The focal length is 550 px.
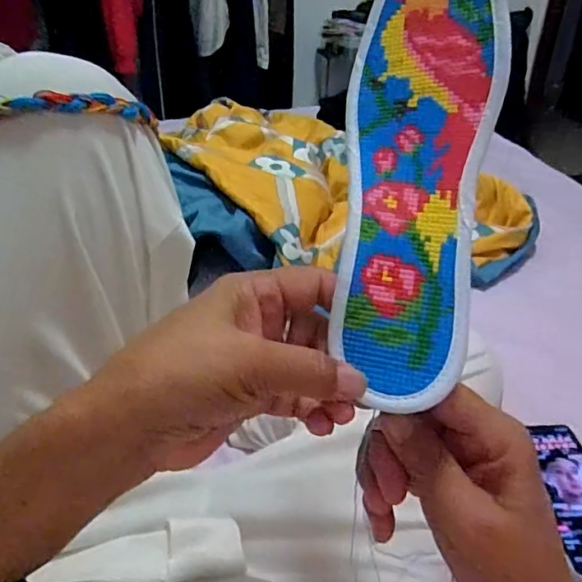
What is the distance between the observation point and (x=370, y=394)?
250 mm

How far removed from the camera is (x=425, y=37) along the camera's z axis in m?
0.284

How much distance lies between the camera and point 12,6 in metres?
1.548

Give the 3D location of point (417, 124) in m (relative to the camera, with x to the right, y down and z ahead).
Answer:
(0.064, -0.085, 0.278)

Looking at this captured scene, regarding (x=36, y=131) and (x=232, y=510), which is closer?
(x=36, y=131)

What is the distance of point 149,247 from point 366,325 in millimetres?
161

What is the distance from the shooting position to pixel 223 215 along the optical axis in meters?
0.820

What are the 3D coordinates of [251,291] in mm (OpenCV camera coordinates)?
(-18, 0, 245)

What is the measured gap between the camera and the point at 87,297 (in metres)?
0.319

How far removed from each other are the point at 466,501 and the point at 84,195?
25.0 cm

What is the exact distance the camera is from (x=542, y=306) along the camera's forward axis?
2.948 feet

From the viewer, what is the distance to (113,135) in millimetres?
317

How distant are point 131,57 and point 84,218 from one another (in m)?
1.500

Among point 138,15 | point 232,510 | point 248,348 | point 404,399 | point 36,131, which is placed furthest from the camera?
point 138,15

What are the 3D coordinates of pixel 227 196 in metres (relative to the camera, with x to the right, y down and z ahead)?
(-0.103, -0.152, 0.863)

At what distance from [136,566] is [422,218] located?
254 millimetres

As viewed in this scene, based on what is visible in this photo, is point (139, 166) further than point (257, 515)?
No

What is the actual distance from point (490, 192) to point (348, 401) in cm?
79.5

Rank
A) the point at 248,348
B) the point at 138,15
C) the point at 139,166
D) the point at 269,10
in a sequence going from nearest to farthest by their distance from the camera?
the point at 248,348
the point at 139,166
the point at 138,15
the point at 269,10

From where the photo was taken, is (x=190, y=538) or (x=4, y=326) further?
(x=190, y=538)

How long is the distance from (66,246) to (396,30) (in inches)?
8.61

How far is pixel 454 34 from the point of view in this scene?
0.277 meters

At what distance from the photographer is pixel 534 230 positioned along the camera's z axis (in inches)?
37.50
